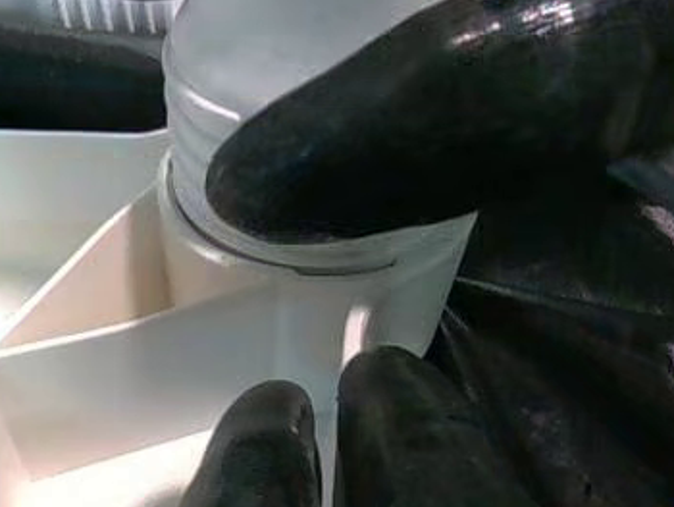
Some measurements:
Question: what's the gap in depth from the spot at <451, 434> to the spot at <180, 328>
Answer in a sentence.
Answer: That's about 6.2 centimeters.

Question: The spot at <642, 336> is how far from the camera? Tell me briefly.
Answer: Roughly 18.3 centimeters from the viewpoint.

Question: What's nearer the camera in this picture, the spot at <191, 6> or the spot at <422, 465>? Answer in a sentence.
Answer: The spot at <422, 465> sits closer.

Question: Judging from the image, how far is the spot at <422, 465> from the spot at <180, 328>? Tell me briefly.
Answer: approx 7.6 centimeters

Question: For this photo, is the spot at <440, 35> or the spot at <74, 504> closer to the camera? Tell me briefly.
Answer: The spot at <440, 35>, by the look of it.

